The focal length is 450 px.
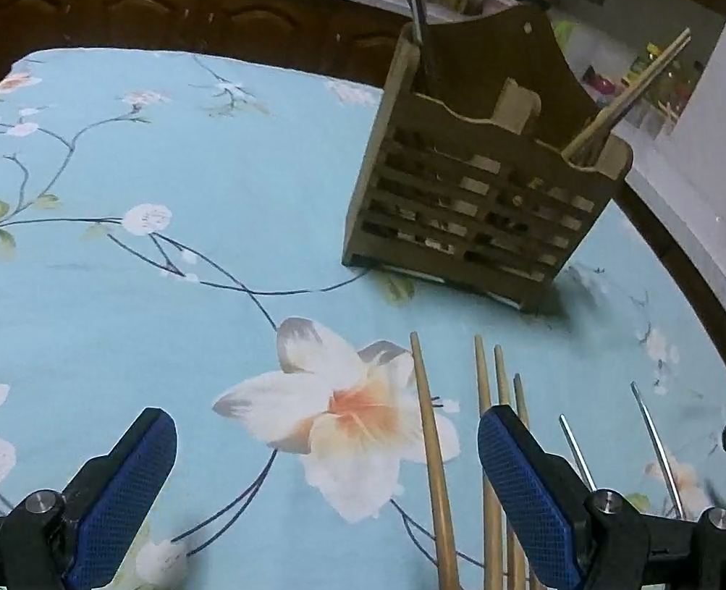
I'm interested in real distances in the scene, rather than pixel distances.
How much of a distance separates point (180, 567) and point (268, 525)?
0.039 m

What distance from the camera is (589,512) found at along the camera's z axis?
7.1cm

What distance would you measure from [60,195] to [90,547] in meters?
0.259

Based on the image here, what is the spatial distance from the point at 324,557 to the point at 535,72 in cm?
29.4

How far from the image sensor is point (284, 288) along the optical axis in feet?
0.818

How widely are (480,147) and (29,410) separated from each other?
0.254 m

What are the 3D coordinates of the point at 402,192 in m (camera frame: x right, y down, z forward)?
(0.023, -0.058, 0.247)

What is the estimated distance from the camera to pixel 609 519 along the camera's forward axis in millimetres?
68

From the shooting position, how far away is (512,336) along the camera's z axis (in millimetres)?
285

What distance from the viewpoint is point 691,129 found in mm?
726

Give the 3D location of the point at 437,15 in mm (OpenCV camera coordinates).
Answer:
(238, -820, 1124)

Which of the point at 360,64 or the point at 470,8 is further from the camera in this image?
the point at 470,8

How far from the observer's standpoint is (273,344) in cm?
22.0

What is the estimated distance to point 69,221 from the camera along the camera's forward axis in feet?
0.746

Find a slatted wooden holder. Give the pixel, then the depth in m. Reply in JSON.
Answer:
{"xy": [483, 193], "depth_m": 0.246}

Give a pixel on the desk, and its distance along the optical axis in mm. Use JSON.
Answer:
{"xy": [70, 280], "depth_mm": 201}

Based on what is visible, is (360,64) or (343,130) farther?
(360,64)

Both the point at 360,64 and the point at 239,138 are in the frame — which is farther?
the point at 360,64

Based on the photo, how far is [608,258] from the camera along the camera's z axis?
42.0 cm
